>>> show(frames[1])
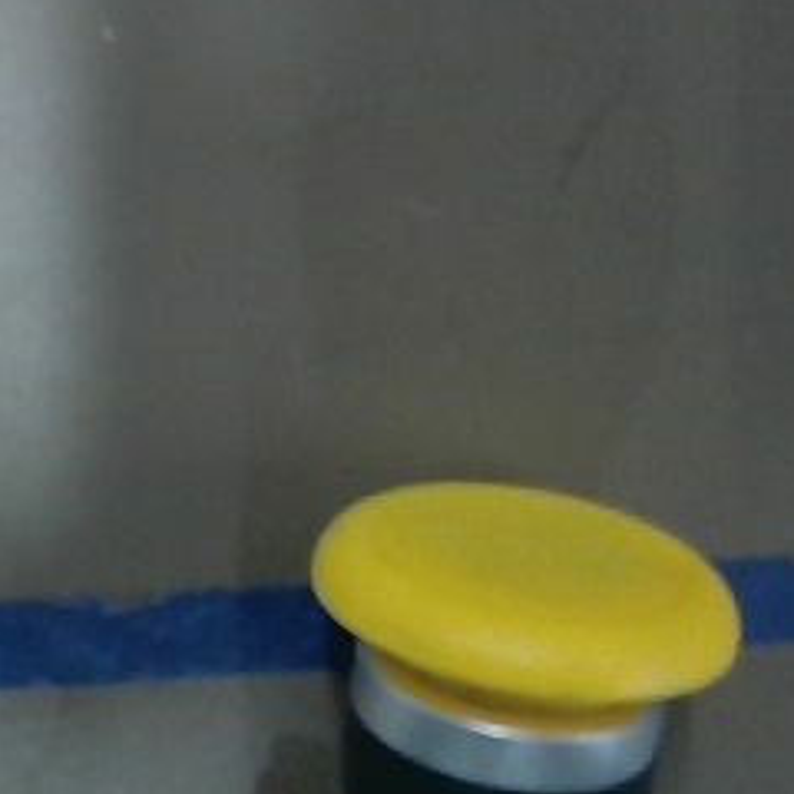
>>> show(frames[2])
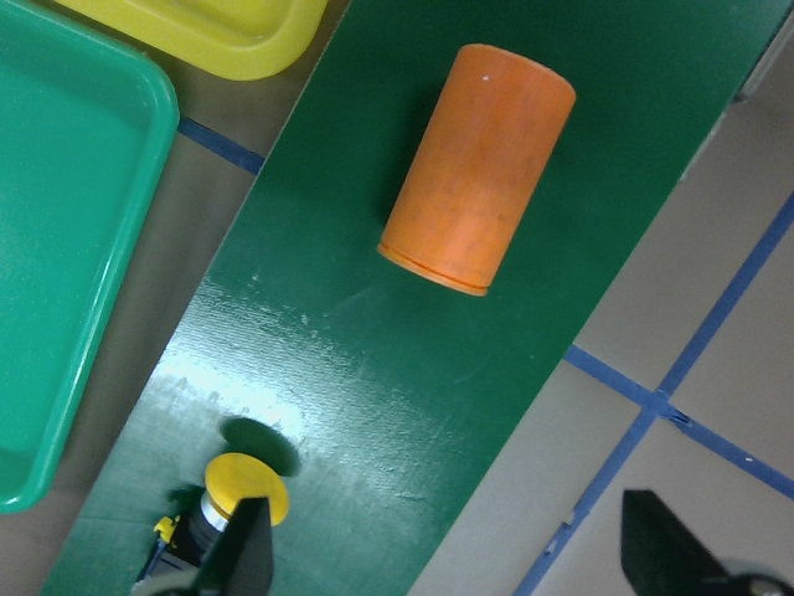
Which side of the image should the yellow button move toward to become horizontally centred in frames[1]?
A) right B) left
B) left
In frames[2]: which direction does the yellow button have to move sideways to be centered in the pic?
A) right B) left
A) right
